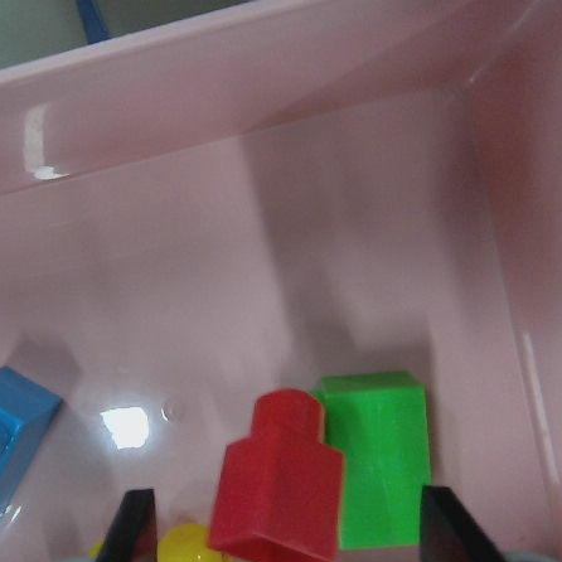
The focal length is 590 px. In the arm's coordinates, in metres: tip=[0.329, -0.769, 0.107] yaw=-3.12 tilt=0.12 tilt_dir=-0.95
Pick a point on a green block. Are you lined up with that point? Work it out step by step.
Green block: pixel (376, 422)
Where the gripper would land: (286, 484)
Gap right in the picture ≈ 0.035 m
Gap up in the picture ≈ 0.009 m
Picture right, in the arm's axes = (cos(yaw), sin(yaw)) = (cos(-3.12), sin(-3.12)) = (-1.000, -0.022)
Picture up, in the arm's axes = (-sin(yaw), cos(yaw)) = (0.022, -1.000)
Move = gap right × picture right + gap up × picture up = 0.035 × (-1.000, -0.022) + 0.009 × (0.022, -1.000) = (-0.035, -0.010) m
Goal = tip + move = (0.329, -0.769) + (-0.035, -0.010) = (0.294, -0.779) m
Distance to move = √((-0.035)² + (-0.010)²) = 0.036 m
Lined up (within 0.02 m)? 0.036 ≥ 0.02, so no
